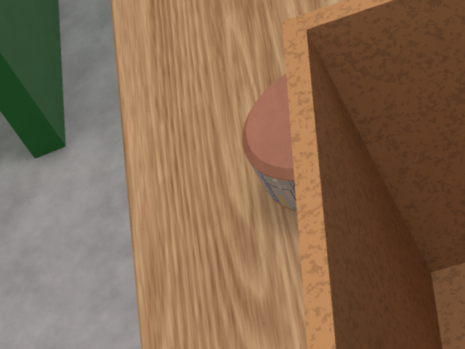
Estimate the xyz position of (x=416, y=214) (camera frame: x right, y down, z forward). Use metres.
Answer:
(0.085, 0.018, 0.757)

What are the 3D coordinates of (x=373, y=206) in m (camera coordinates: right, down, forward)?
(0.060, 0.014, 0.697)

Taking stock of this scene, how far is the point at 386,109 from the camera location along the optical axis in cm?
70.9

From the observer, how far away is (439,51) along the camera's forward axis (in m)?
0.686

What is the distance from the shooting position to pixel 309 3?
0.962 m

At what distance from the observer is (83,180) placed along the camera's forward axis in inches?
89.16

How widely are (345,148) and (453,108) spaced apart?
6.1cm

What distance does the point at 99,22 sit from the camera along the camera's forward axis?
8.181 ft

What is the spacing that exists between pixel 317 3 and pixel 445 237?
0.236 metres

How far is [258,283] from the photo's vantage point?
2.725ft

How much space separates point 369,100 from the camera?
70.5cm

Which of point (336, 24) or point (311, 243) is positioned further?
point (336, 24)

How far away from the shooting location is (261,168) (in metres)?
0.838

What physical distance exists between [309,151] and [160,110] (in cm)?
33.5

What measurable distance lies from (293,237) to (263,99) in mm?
78

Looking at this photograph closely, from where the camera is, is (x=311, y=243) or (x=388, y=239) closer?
(x=311, y=243)

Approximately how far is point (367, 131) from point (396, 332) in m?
0.099

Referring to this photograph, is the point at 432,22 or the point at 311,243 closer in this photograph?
the point at 311,243

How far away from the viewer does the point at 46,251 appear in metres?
2.199

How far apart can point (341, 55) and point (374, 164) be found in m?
0.066

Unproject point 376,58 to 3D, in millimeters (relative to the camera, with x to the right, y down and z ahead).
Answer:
(61, -49, 688)
